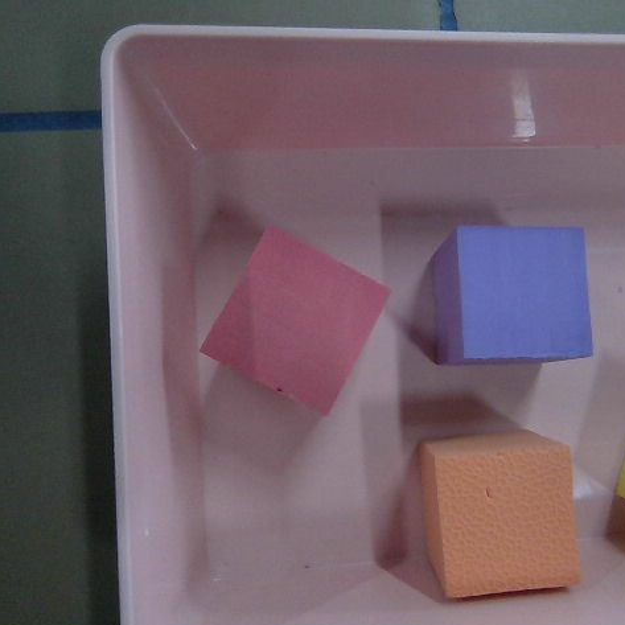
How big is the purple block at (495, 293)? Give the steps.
Real size ≈ 7.5 cm
Edge pixels: (436, 295), (587, 291)
Size in the image = sqrt((587 - 436)^2 + (295 - 291)^2) = 151 px
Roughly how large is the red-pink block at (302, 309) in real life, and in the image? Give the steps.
Real size ≈ 6.3 cm
Edge pixels: (263, 383), (330, 257)
Size in the image = sqrt((330 - 263)^2 + (383 - 257)^2) = 143 px
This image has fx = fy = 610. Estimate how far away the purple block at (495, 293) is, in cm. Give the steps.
Distance = focal length * real size / size in the image = 610 * 7.5 / 151 = 30.3 cm
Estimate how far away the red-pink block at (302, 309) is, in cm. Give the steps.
Distance = focal length * real size / size in the image = 610 * 6.3 / 143 = 26.9 cm
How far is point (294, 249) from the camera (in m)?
0.277
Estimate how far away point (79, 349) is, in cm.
31.6
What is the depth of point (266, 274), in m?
0.275
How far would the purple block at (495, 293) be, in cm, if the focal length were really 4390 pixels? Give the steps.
Distance = focal length * real size / size in the image = 4390 * 7.5 / 151 = 218.0 cm
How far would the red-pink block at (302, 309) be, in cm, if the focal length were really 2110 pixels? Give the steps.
Distance = focal length * real size / size in the image = 2110 * 6.3 / 143 = 93.0 cm
